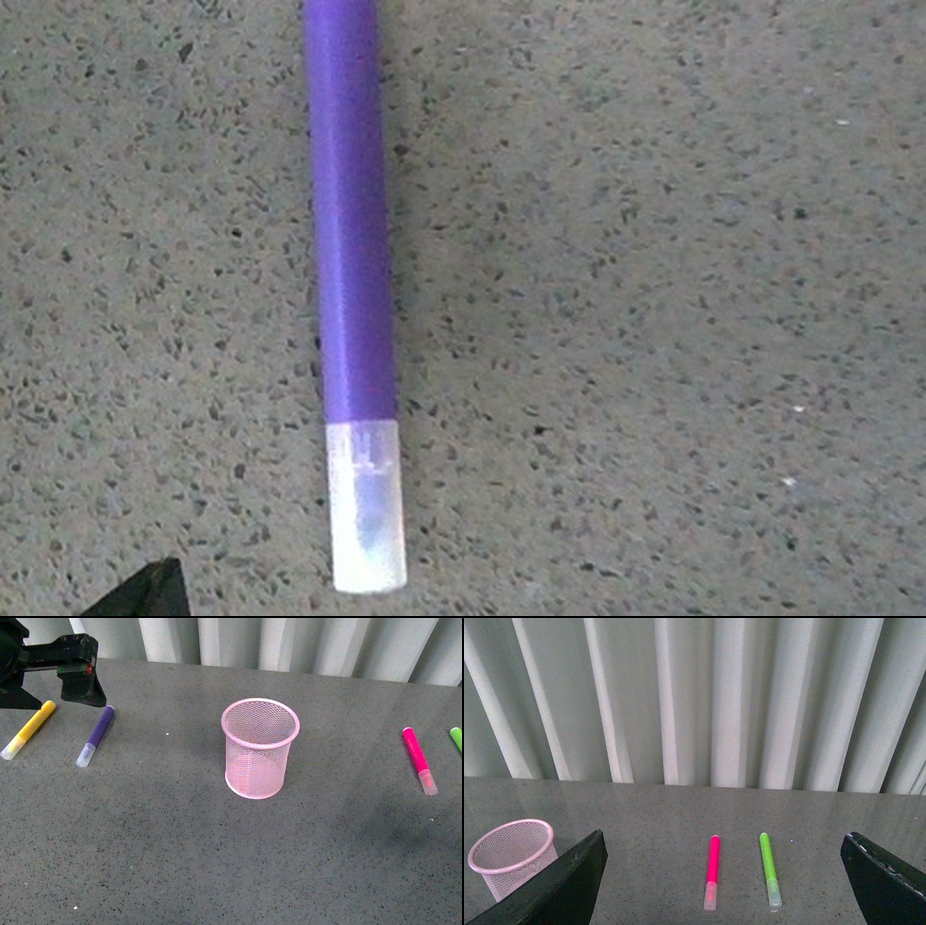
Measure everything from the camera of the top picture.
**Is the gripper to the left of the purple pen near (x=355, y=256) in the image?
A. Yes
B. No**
B

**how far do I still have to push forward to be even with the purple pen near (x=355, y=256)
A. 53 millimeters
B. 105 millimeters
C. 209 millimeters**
B

